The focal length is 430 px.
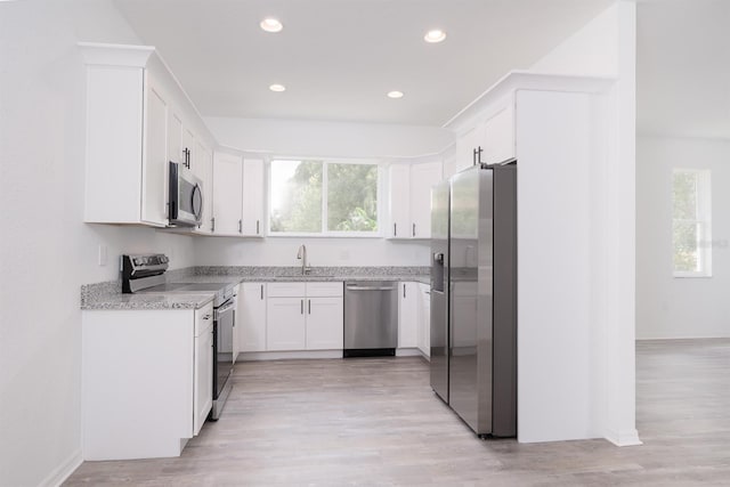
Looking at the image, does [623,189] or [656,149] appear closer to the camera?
[623,189]

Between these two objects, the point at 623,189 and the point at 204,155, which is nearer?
the point at 623,189

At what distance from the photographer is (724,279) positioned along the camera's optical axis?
6.05 meters

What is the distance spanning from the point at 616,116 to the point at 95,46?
3.11m

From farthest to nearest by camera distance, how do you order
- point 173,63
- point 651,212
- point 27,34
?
point 651,212
point 173,63
point 27,34

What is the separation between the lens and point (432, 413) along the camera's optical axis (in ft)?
10.4

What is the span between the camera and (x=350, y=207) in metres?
5.55

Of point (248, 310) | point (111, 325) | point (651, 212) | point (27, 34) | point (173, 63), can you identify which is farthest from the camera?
point (651, 212)

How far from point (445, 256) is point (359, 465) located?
1.60 m

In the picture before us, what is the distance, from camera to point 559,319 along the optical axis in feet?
9.02

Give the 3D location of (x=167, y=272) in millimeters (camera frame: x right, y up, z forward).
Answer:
(-1811, -261, 3949)

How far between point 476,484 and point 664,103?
4.55 metres

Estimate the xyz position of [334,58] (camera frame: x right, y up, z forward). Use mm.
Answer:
(-253, 1546, 3611)

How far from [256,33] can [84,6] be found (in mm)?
1092

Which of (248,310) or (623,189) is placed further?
(248,310)

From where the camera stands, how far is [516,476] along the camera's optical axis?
228cm

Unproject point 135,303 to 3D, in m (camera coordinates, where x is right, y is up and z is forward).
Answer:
(-1.27, -0.33, 2.38)

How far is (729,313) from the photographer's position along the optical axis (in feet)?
19.8

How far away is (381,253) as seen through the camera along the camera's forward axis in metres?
5.51

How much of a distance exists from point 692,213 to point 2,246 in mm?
7553

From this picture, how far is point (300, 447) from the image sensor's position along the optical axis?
2598 mm

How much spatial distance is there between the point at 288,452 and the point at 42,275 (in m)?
1.60

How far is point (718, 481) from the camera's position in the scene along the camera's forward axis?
2.26 metres
